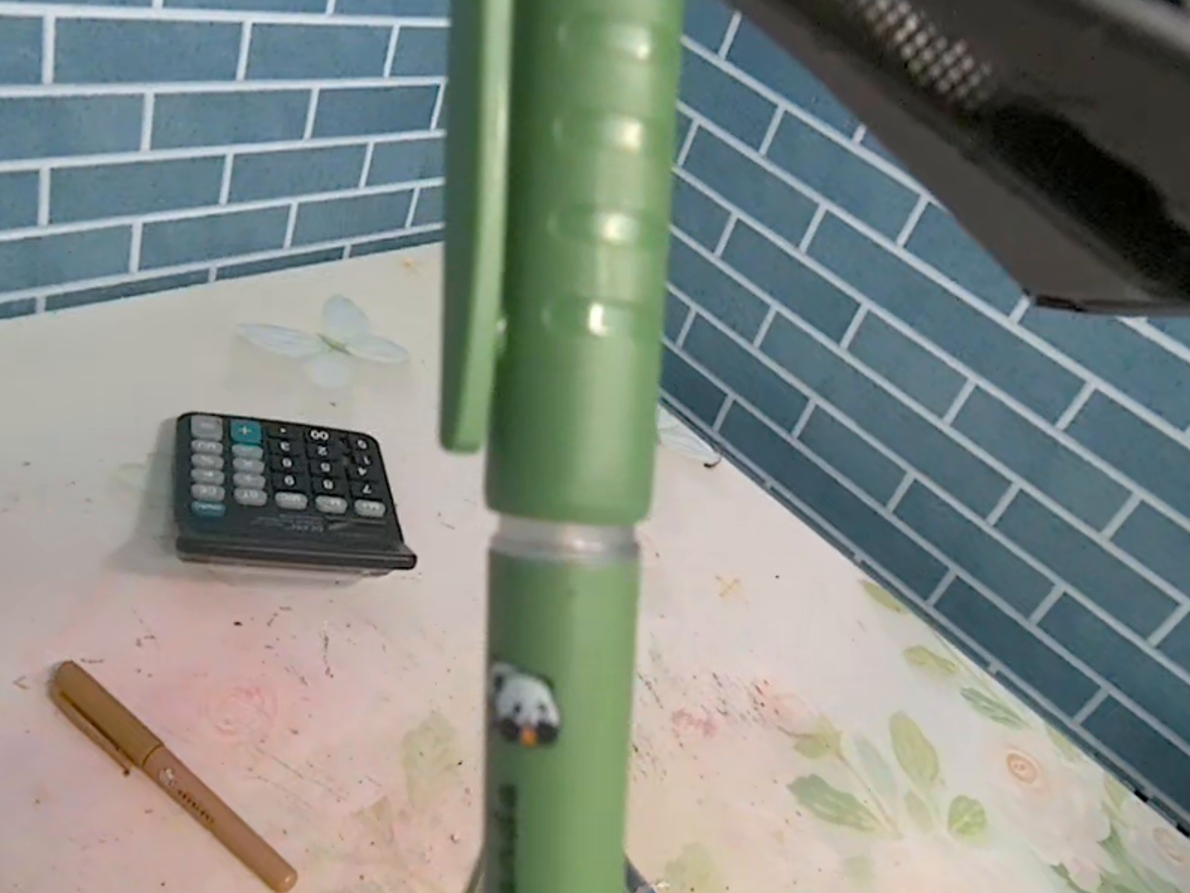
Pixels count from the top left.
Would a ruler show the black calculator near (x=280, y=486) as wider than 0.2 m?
no
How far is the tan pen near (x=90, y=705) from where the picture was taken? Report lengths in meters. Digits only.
0.437
